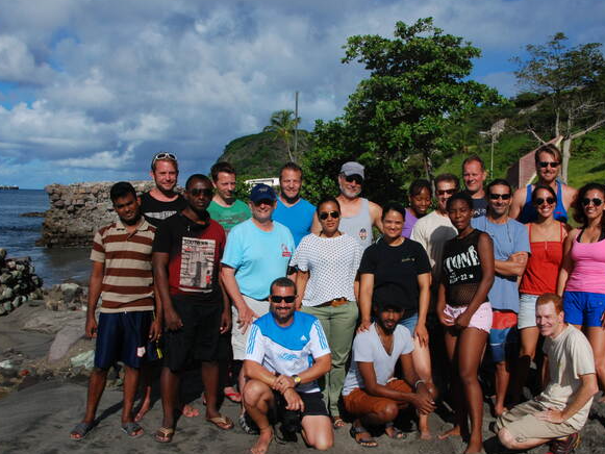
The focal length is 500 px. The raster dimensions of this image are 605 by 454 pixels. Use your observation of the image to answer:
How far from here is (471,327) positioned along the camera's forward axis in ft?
13.4

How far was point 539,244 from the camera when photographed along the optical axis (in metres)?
4.44

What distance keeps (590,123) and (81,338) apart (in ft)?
117

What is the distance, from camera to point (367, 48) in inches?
767

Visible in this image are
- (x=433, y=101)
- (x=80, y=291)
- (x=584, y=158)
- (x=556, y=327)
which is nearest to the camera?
(x=556, y=327)

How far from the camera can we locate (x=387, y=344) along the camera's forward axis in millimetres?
4448

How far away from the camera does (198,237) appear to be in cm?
447

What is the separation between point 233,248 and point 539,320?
2702 millimetres

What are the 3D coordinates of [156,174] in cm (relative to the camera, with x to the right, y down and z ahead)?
(-141, -52, 504)

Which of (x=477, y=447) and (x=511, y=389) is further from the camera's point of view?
(x=511, y=389)

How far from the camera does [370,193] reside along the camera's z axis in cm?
2100

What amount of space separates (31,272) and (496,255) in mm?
13267

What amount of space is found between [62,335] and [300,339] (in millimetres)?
4700

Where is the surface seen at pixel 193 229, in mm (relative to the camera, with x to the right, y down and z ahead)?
(-939, 22, 4454)

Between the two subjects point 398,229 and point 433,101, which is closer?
point 398,229

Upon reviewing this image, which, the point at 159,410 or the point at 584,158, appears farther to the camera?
the point at 584,158

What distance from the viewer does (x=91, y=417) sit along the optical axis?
465cm

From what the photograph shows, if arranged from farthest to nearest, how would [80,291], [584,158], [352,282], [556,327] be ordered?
1. [584,158]
2. [80,291]
3. [352,282]
4. [556,327]

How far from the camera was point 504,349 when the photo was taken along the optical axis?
14.6 ft

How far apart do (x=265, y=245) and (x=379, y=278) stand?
1.12 meters

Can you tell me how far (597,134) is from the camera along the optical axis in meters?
35.3

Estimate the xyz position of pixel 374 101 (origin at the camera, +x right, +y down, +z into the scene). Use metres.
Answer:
(2.82, -4.90, 19.27)

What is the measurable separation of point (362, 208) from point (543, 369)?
7.47ft
